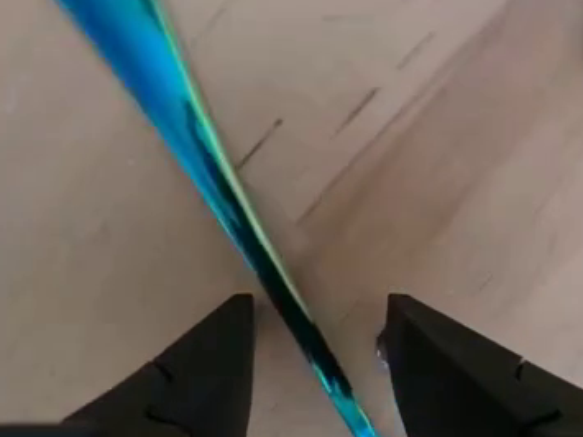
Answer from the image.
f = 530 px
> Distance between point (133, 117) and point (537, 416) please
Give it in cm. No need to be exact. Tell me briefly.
About 7 centimeters.
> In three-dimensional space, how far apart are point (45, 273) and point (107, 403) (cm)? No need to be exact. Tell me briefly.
About 4 centimeters.
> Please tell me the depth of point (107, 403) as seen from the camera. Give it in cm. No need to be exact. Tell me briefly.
Depth: 6 centimeters.
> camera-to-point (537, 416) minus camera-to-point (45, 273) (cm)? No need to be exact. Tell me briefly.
Something like -3 centimeters.
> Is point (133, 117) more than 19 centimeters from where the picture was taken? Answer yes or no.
no
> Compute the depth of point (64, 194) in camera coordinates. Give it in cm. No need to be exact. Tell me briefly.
Close to 9 centimeters.
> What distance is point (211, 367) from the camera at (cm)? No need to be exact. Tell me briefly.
About 7 centimeters.
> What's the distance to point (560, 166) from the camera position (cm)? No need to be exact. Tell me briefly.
Maybe 10 centimeters.
